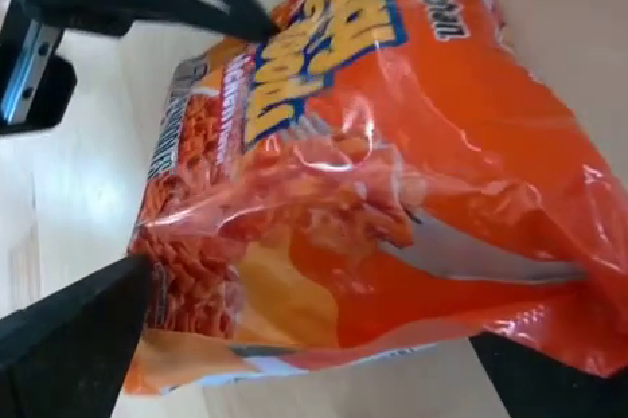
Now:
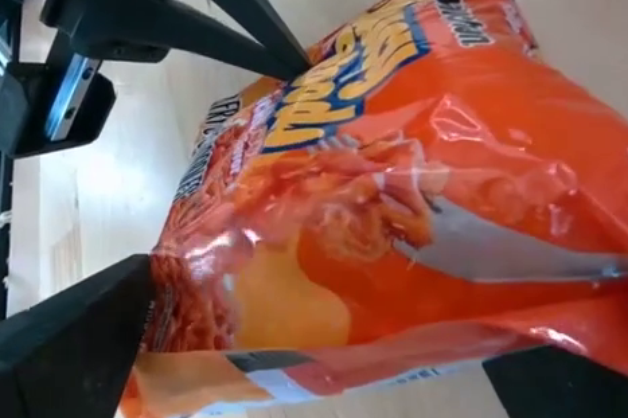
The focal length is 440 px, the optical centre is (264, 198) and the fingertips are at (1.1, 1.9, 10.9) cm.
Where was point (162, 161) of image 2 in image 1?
[120, 159]
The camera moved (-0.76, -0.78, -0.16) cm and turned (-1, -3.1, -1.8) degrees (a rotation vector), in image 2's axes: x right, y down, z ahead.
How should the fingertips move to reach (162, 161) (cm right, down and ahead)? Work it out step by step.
In image 1: (120, 159)
Lens distortion: small
Corrected for the turn = (120, 159) rotated by (1, 3.1, 1.8) degrees = (147, 148)
Disparity in x = 147 − 162 = -15 px
Pixels from centre = 147 − 264 = -117 px
Depth = (focal length × move right − pixels from centre × move ahead) / disparity = (440 × (-0.76) − (-117) × (-0.16)) / (-15) = (-334.4 − 18.72) / (-15) = -353.12 / (-15) = 23.5 cm
Right of the camera = (x − centre x) × depth / focal length = (162 − 264) × 23.5 / 440 = -5.4 cm
Down from the camera = (y − centre y) × depth / focal length = (161 − 198) × 23.5 / 440 = -2.0 cm
From the fingertips = (right, down, depth) − fingertips = (-5.4, -2.0, 23.5) − (1.1, 1.9, 10.9) = (-6.5, -3.9, 12.6) cm
Is that point where the fingertips would close? no
